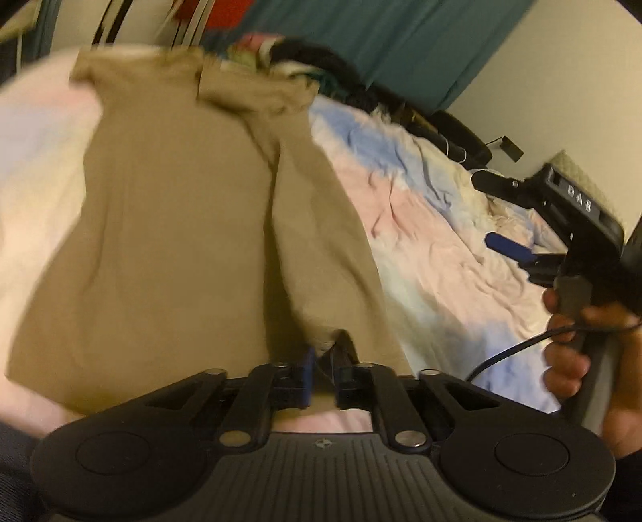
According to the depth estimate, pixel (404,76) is 163.0 cm from the camera.
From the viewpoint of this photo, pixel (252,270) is 26.2 cm away.
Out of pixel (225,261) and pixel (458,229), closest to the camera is pixel (225,261).
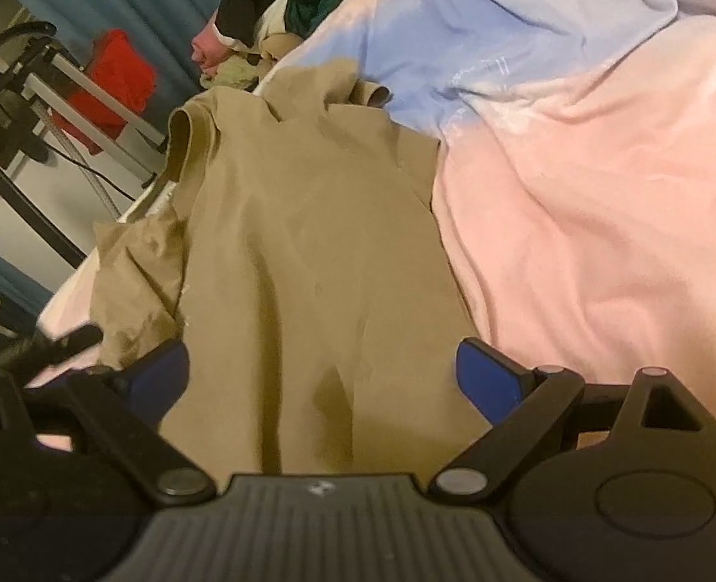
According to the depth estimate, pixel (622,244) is 17.2 cm from the camera.
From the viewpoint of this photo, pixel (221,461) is 24.1 cm away.
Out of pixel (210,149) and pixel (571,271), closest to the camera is pixel (571,271).
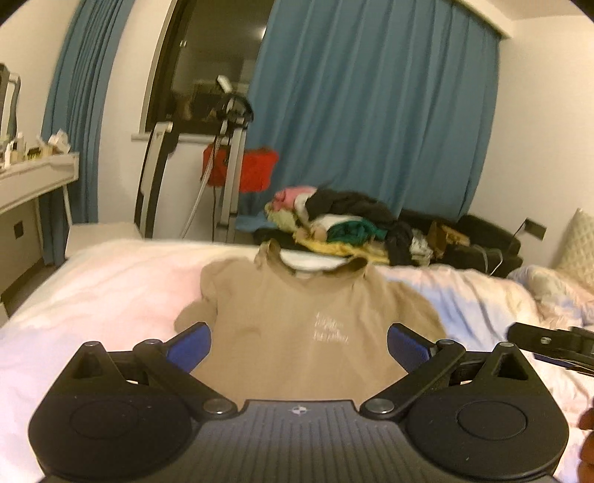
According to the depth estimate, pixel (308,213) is 132.7 cm from the camera.
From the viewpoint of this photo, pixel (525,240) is 139.8 cm away.
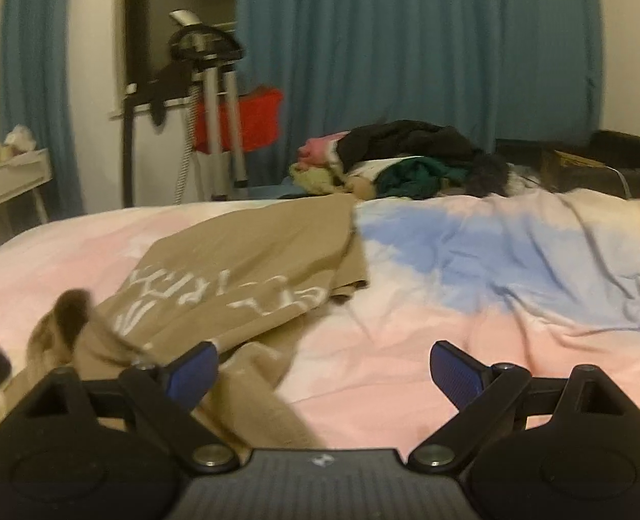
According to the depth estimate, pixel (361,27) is 137.9 cm from the camera.
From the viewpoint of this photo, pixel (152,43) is 157.0 cm away.
